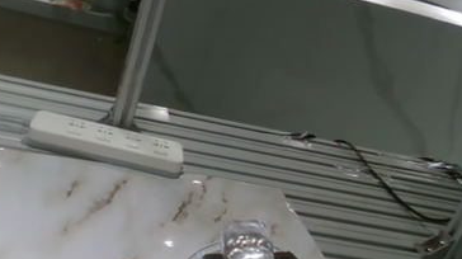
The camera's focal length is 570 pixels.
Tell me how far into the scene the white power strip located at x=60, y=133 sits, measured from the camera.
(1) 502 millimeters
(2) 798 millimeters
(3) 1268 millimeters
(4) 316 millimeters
(2)

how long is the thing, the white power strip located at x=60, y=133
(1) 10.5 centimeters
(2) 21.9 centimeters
(2)

